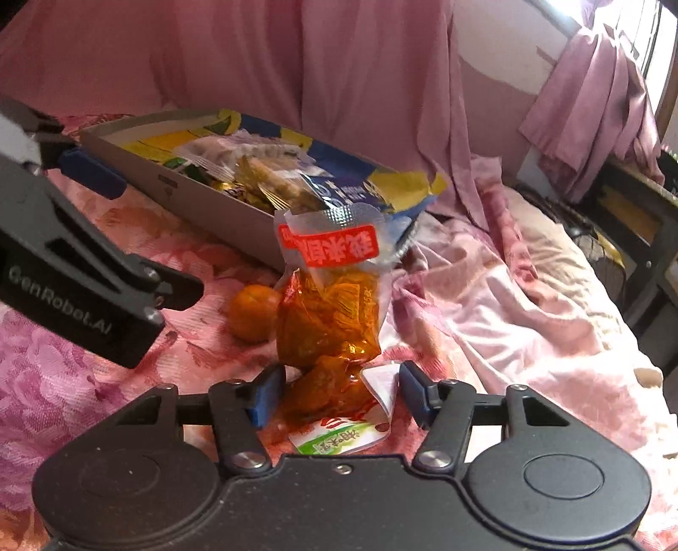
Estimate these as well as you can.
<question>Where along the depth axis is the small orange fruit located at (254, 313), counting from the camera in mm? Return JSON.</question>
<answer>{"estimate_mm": 166}</answer>
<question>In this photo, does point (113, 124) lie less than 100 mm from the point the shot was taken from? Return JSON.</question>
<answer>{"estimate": false}</answer>
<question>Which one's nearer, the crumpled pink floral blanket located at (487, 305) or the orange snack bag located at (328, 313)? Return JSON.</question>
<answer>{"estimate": "orange snack bag"}</answer>
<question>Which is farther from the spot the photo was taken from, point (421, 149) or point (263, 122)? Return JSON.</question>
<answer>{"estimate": "point (421, 149)"}</answer>
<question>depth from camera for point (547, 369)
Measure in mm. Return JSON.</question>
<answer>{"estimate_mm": 220}</answer>
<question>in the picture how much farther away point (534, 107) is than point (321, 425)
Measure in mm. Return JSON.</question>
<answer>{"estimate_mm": 429}</answer>
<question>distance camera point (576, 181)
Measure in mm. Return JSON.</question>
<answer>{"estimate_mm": 604}</answer>
